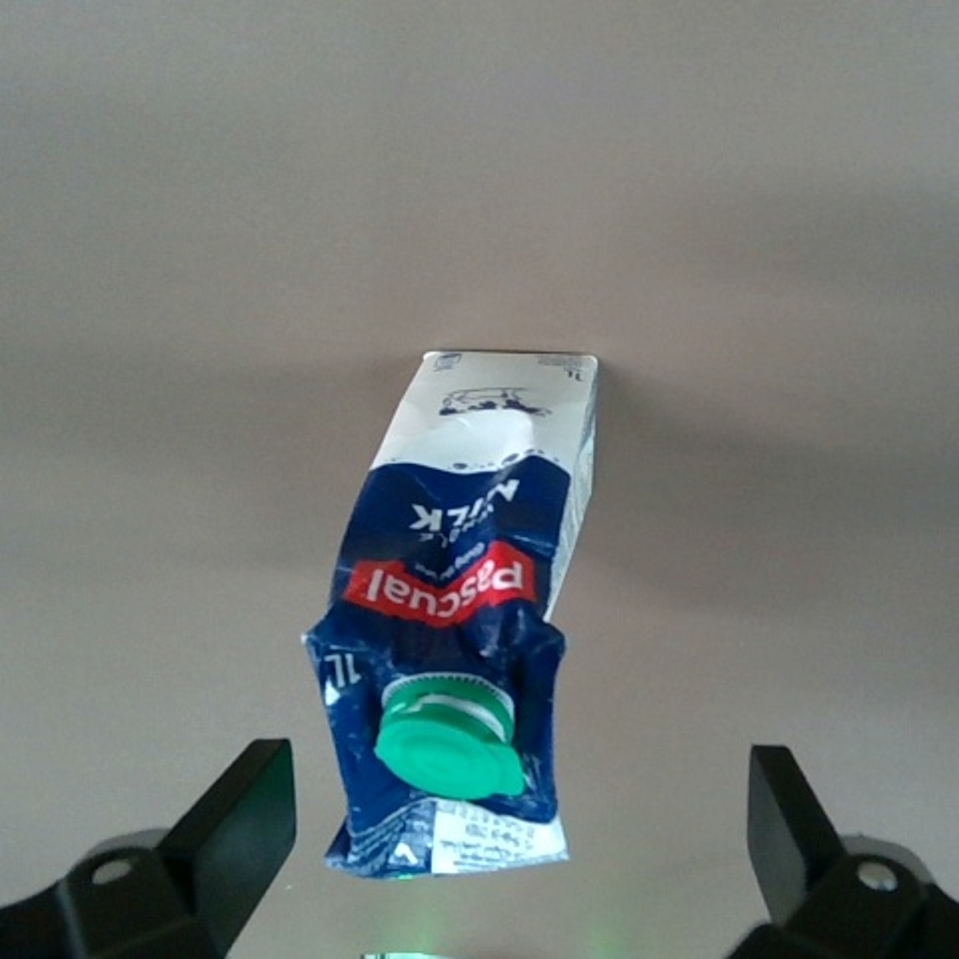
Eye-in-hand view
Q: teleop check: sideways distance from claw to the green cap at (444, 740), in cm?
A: That's 1.9cm left.
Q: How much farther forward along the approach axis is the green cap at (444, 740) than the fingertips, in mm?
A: Around 5mm forward.
